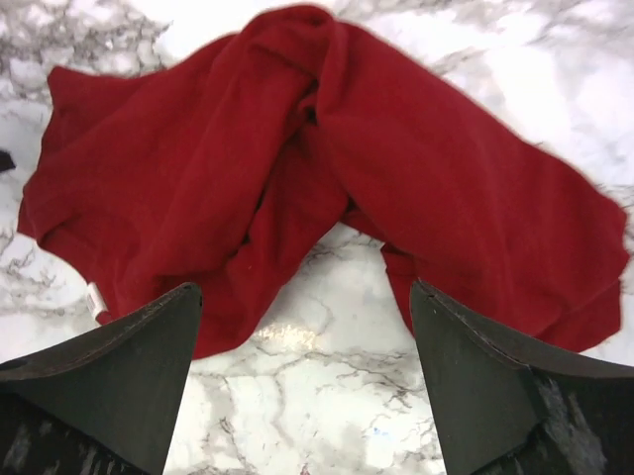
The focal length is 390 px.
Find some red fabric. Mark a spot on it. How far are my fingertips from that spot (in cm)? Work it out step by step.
Where the fingertips would meet: pixel (303, 291), depth ≈ 14.9 cm
Red fabric: pixel (205, 170), depth ≈ 23.2 cm
Forward = object depth − fingertip depth = 23.2 − 14.9 = 8.3 cm
Right of the fingertips ≈ -6.2 cm
Down from the fingertips ≈ -6.1 cm
Straight-line distance = √(forward² + right² + down²) = √(8.3² + (-6.2)² + (-6.1)²) = 12.0 cm
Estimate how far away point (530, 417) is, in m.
0.065
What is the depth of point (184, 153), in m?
0.267
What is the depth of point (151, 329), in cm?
10.5
